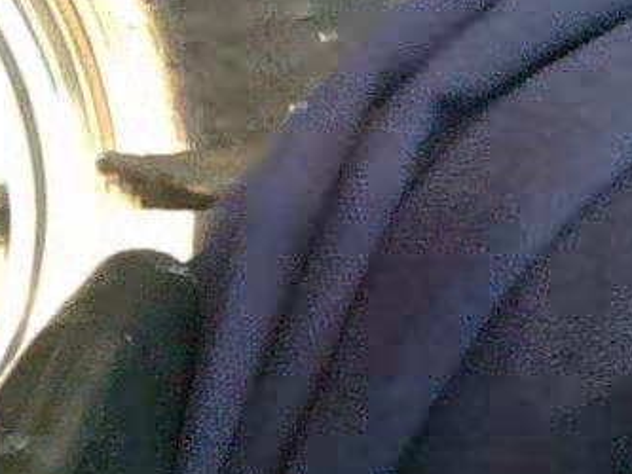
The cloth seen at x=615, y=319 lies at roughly 2.4 inches from the camera.
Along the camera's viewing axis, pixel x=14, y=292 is 20.2 inches out.
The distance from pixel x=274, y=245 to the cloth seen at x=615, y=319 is 1.5 inches.
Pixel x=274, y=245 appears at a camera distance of 3.4 inches.
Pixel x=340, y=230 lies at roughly 3.1 inches from the camera.
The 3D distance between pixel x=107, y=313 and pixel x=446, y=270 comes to 1.3 inches.
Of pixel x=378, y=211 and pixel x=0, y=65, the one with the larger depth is pixel x=0, y=65.
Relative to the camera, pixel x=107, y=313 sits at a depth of 3.1 inches.
